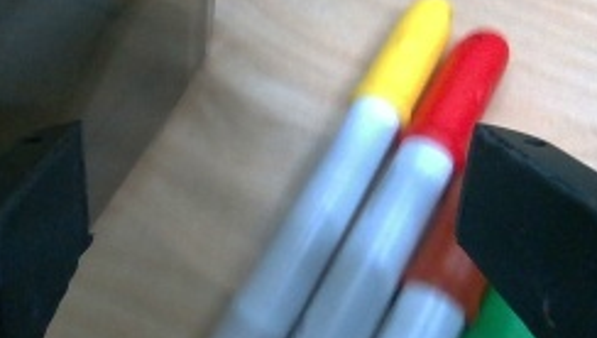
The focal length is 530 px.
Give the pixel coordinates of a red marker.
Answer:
[424,170]

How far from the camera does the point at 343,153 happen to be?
14.0cm

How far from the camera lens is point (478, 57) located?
0.509 feet

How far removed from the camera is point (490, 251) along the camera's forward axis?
9.3cm

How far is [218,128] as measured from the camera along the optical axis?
6.12 inches

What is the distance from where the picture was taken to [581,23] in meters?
0.18

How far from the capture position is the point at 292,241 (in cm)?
12.8

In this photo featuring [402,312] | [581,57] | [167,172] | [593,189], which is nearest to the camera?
[593,189]

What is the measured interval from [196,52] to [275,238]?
0.06 metres

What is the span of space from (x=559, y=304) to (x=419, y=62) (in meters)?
0.09

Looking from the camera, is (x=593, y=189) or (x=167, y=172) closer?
(x=593, y=189)

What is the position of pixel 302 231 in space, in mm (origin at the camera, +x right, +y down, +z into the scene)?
(0, 15, 130)

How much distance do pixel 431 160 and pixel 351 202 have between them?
0.077ft

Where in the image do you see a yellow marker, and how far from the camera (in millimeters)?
(338,194), 135 millimeters

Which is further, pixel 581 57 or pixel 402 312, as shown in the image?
pixel 581 57

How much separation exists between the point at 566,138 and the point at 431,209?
5.6 centimetres

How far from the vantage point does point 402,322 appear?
0.12m

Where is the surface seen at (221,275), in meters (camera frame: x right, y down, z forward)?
(-0.020, 0.027, 0.136)

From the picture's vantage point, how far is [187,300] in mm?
133
